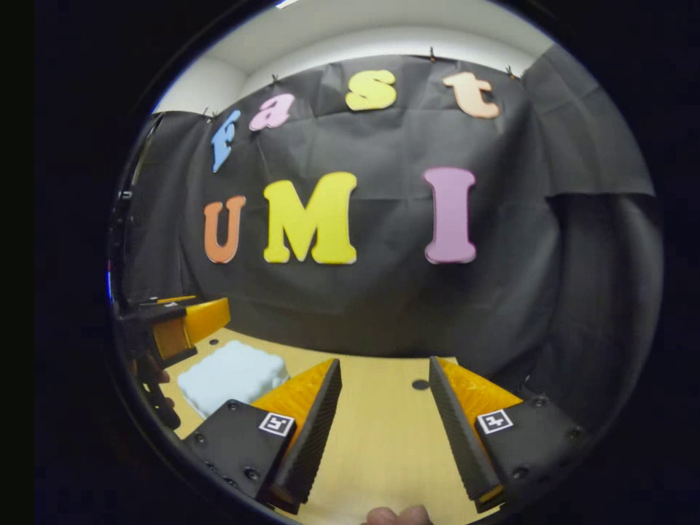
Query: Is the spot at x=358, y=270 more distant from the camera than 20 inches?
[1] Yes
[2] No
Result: [1] Yes
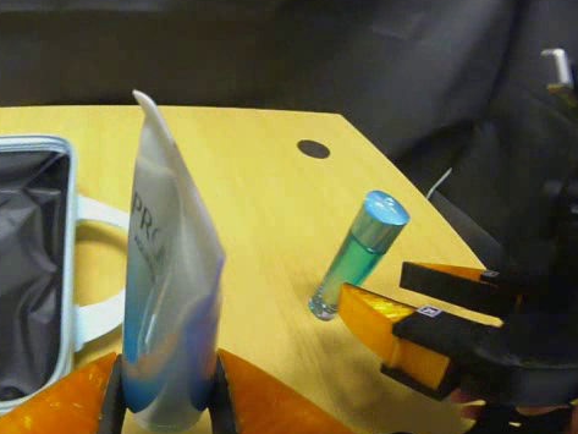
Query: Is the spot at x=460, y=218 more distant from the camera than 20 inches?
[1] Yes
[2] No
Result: [1] Yes
